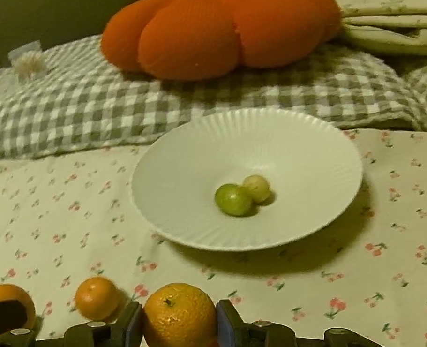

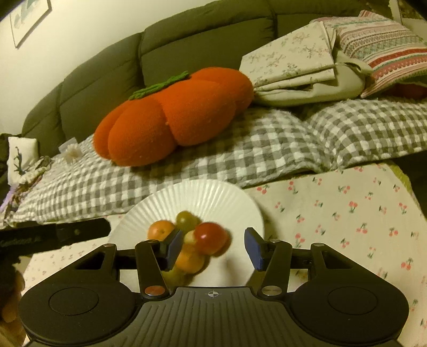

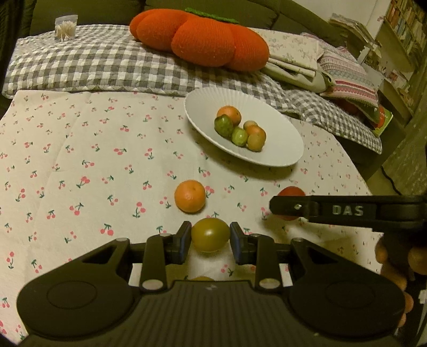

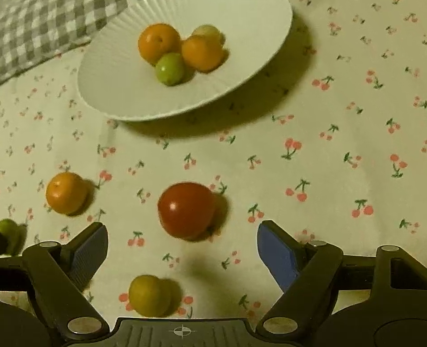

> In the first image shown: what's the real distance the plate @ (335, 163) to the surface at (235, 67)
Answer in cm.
18.7 cm.
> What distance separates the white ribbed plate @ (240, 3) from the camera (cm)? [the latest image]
30.8 cm.
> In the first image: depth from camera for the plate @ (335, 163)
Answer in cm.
31.6 cm.
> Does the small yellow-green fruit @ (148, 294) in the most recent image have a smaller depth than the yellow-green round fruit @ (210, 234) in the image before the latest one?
No.
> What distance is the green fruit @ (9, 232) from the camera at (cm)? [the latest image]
25.1 cm.
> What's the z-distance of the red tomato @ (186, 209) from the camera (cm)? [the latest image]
20.2 cm.
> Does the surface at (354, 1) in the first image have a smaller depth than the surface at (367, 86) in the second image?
No.
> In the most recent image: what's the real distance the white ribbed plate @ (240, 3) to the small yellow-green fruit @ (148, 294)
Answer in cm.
28.0 cm.
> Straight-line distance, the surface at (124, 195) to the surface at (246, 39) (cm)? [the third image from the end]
67.1 cm.
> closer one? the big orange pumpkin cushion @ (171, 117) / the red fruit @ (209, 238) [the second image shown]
The red fruit.
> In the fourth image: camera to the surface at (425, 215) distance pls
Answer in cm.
17.7 cm.
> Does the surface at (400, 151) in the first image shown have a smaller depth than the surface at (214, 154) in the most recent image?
No.
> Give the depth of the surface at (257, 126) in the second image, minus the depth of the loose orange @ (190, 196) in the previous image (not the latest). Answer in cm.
15.5 cm.
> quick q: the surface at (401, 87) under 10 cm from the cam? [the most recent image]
No.
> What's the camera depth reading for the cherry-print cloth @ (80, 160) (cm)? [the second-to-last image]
21.2 cm.
